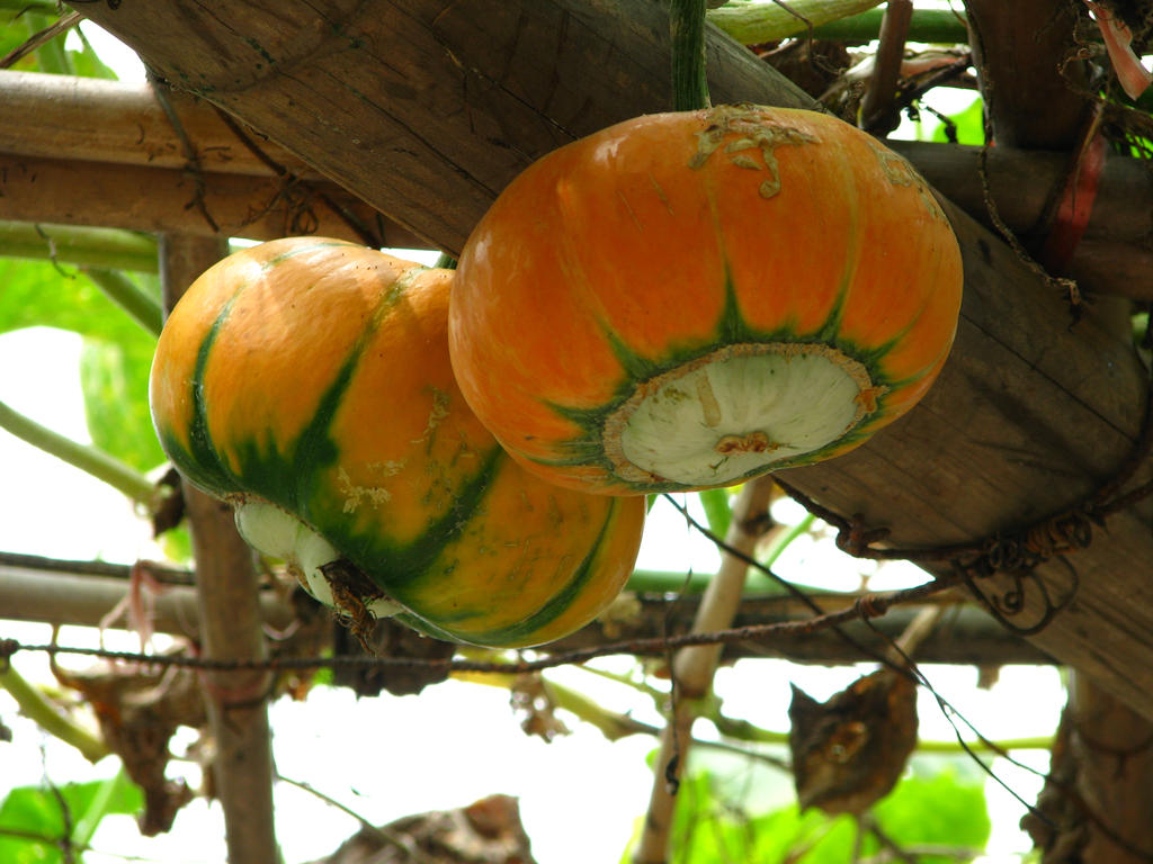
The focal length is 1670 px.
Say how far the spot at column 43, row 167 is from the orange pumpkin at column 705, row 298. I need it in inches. 18.8 in.
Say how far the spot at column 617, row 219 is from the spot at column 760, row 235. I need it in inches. 2.2 in.
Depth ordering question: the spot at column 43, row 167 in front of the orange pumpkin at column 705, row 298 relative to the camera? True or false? False.
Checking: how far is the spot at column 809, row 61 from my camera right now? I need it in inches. 36.3 in.
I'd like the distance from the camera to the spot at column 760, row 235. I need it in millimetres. 640 mm.
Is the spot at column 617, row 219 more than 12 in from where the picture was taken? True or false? True.
